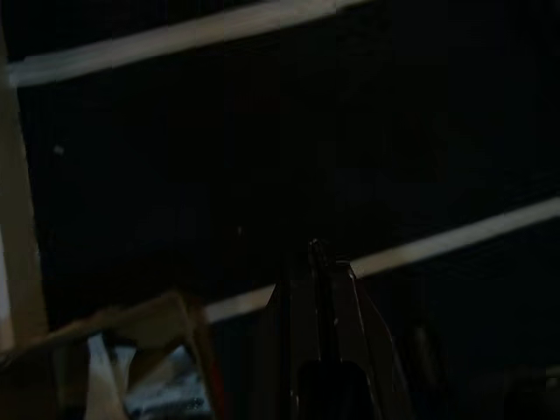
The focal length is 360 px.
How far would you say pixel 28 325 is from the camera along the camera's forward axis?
54.1cm

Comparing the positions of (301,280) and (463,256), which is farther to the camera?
(463,256)

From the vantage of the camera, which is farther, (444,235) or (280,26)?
(280,26)

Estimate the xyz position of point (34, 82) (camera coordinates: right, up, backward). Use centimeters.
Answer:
(-51.6, 26.5, -72.8)

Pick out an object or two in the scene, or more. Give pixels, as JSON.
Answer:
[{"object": "open cardboard box", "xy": [132, 350]}]

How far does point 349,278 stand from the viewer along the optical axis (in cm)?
8.6

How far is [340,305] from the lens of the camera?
7.9cm

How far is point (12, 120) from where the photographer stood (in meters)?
0.668

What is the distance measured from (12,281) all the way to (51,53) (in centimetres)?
50.4

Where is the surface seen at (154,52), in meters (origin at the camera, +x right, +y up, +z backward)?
(-0.274, 0.339, -0.753)

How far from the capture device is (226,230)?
63.3cm

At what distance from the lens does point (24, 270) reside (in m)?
0.566

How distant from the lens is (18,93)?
2.353 ft

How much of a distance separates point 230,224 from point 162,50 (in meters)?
0.420

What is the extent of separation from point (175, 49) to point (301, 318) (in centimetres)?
79.8

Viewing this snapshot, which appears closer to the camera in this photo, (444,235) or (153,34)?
(444,235)

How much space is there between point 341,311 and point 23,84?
896mm

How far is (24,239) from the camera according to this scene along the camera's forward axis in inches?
23.15
